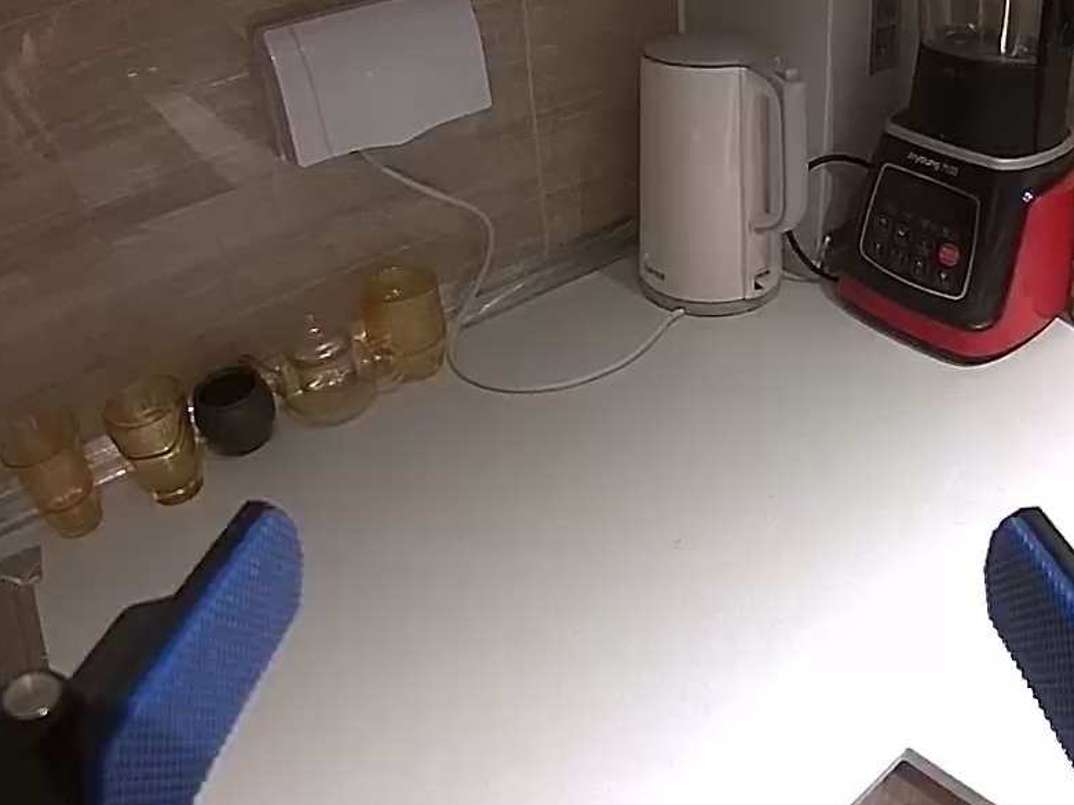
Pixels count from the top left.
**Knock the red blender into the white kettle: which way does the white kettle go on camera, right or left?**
left

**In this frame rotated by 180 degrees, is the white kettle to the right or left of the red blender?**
right

